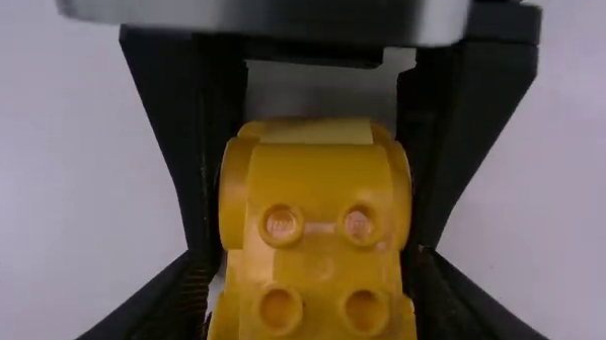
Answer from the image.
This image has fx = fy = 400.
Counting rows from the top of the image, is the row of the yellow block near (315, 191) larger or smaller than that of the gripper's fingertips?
Smaller.
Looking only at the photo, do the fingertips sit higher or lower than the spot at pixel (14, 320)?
Higher.
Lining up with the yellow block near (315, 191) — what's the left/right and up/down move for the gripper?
Right: 0.1 centimetres / up: 2.0 centimetres.
